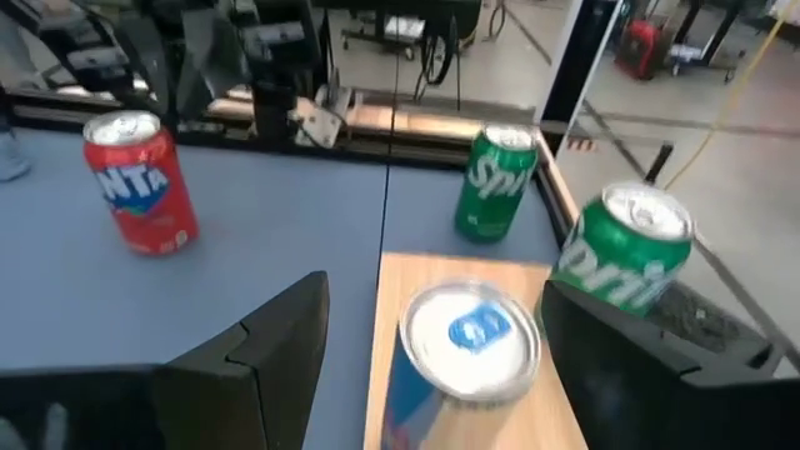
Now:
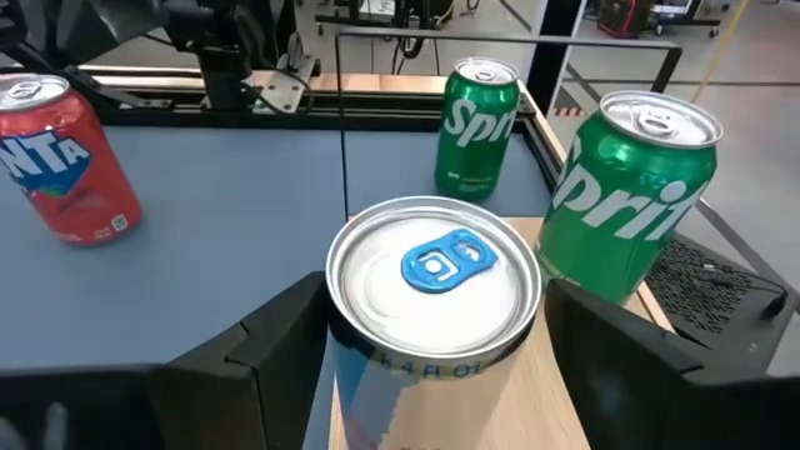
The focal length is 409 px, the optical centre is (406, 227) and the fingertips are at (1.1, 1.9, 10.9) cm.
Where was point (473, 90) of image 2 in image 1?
[496, 152]
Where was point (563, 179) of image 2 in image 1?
[568, 244]
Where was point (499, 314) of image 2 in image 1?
[510, 368]
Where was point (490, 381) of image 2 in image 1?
[499, 415]
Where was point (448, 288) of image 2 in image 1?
[477, 346]
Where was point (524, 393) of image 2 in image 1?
[522, 417]
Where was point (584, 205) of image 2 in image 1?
[584, 271]
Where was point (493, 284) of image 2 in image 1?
[507, 345]
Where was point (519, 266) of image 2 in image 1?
[526, 335]
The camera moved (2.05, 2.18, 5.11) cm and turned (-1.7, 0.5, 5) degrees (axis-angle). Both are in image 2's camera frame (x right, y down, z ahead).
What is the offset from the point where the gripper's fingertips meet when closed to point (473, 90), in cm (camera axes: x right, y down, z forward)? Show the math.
Match in image 1: (496, 152)
Lens distortion: small
Without the rotation = (496, 152) rotated by (1.7, -0.5, -5) degrees = (485, 132)
Disparity in y = 132 - 90 = 42 px
Pixels from centre = 132 - 227 = -95 px
Depth = (focal length * move down - pixels from centre * move ahead) / disparity = (409 * 2.18 - (-95) * 5.11) / 42 = (891.62 - (-485.45)) / 42 = 1377.07 / 42 = 32.8 cm
Right of the camera = (x - centre x) * depth / focal length = (473 - 406) * 32.8 / 409 = 5.4 cm
Down from the camera = (y - centre y) * depth / focal length = (90 - 227) * 32.8 / 409 = -11.0 cm
From the fingertips = (right, down, depth) - fingertips = (5.4, -11.0, 32.8) - (1.1, 1.9, 10.9) = (4.3, -12.9, 21.9) cm
Between the fingers? no
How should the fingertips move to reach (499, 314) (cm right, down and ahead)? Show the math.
Match in image 1: (510, 368)
Lens distortion: small
Without the rotation = (510, 368) rotated by (1.7, -0.5, -5) degrees = (516, 345)
Disparity in y = 345 - 314 = 31 px
Pixels from centre = 345 - 227 = 118 px
Depth = (focal length * move down - pixels from centre * move ahead) / disparity = (409 * 2.18 - 118 * 5.11) / 31 = (891.62 - 602.98) / 31 = 288.64 / 31 = 9.3 cm
Right of the camera = (x - centre x) * depth / focal length = (499 - 406) * 9.3 / 409 = 2.1 cm
Down from the camera = (y - centre y) * depth / focal length = (314 - 227) * 9.3 / 409 = 2.0 cm
From the fingertips = (right, down, depth) - fingertips = (2.1, 2.0, 9.3) - (1.1, 1.9, 10.9) = (1.0, 0.1, -1.6) cm
Between the fingers? yes
